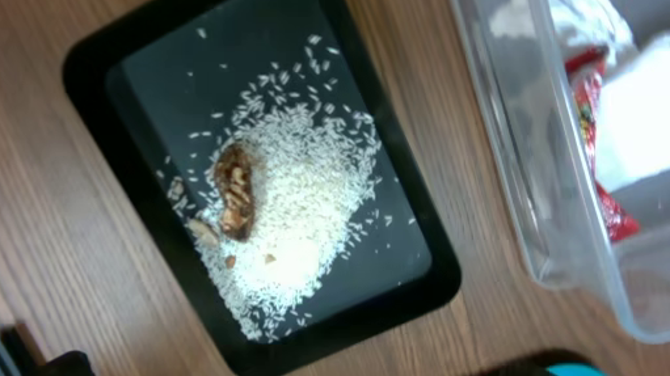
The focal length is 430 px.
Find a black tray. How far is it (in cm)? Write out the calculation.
Pixel: (142, 112)
Opposite edges: (142, 219), (390, 111)
Size in the image = √((390 - 142)² + (219 - 111)²) = 270 px
Actual size ≈ 20.2 cm
Distance = focal length × actual size / size in the image = 430 × 20.2 / 270 = 32.2 cm
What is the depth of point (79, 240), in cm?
34.0
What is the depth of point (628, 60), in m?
0.267
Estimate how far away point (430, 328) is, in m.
0.357
